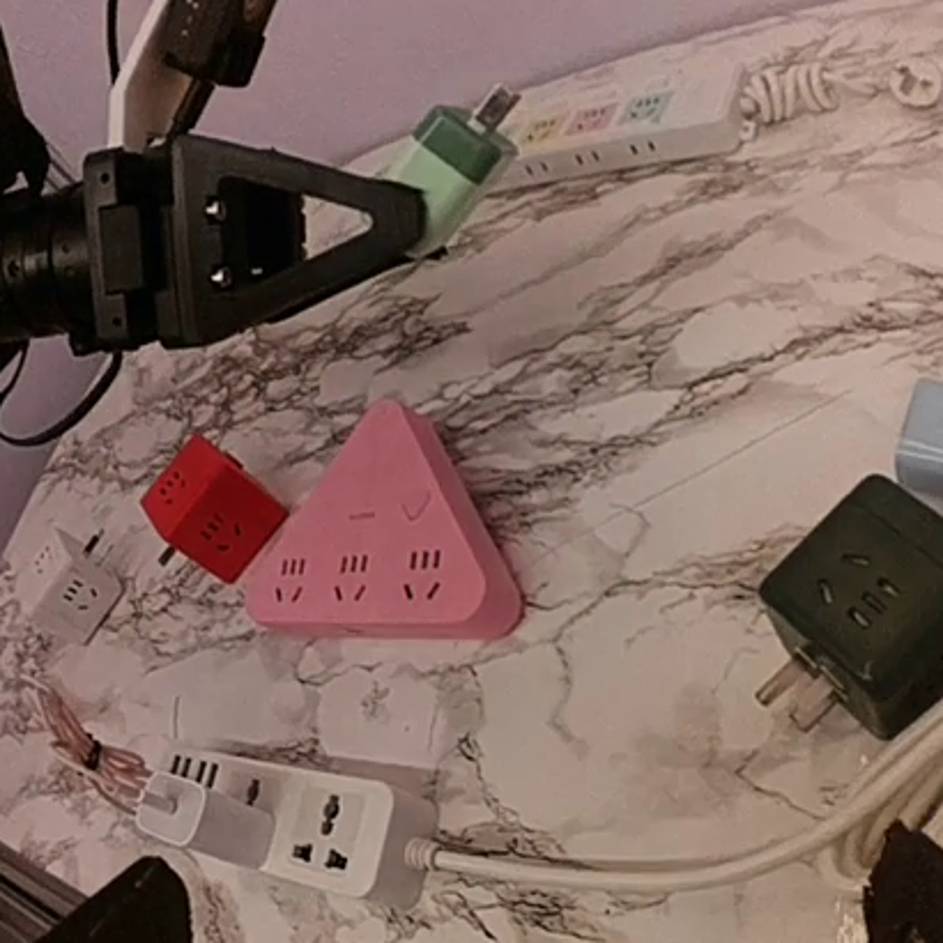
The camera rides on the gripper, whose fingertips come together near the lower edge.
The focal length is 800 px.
Could you estimate how far the pink triangular power strip is from the camera?
Its depth is about 14 in.

How much more forward travel do the fingers need to be level with the plug at pixel x=882, y=606?
5 in from the fingertips.

How far left or right of the fingertips is the plug at pixel x=882, y=606?
That's 4 in right.

State the lateral offset of the pink triangular power strip with respect to the gripper tips.
2 in left or so.

